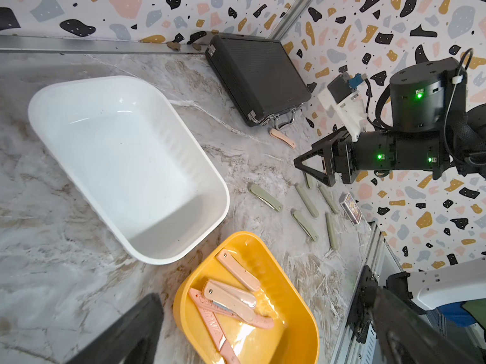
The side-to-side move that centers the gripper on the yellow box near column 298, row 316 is 5.5 centimetres right.
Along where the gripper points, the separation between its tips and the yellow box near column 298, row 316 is 17.7 centimetres.
